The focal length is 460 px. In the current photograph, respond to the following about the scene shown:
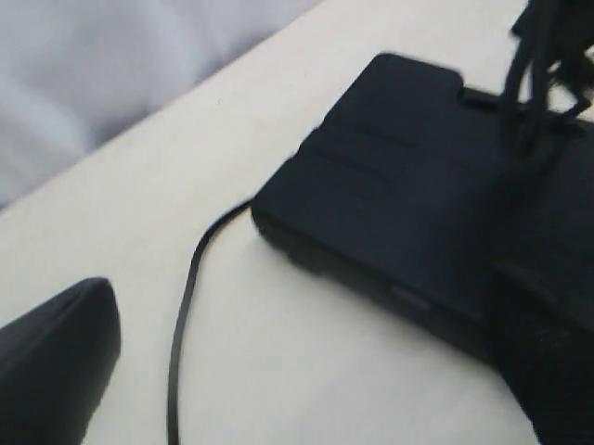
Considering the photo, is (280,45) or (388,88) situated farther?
(280,45)

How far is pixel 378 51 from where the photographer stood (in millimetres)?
518

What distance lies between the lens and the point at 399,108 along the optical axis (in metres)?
0.368

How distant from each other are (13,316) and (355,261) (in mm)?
292

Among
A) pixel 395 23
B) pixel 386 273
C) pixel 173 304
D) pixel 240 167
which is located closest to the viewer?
pixel 386 273

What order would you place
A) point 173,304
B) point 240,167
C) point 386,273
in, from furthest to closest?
point 240,167, point 173,304, point 386,273

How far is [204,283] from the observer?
1.213 feet

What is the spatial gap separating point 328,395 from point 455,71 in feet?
0.901

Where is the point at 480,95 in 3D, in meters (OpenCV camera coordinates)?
(0.147, -0.084, 0.365)

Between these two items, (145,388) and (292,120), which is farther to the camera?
(292,120)

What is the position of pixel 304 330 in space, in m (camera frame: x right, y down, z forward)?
(0.007, 0.093, 0.331)

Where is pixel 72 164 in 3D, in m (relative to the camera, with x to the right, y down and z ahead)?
(-0.235, -0.039, 0.486)

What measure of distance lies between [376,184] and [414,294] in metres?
0.085

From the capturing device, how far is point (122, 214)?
0.431 m

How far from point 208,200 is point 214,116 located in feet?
0.385

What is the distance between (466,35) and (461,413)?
0.395 metres

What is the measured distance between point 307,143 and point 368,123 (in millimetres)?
51

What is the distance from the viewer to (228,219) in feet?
1.330

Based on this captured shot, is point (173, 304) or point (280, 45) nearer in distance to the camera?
point (173, 304)

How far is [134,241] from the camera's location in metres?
0.410

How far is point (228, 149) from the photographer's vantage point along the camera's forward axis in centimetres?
46.1

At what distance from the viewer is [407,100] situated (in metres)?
0.372

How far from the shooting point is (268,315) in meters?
0.343
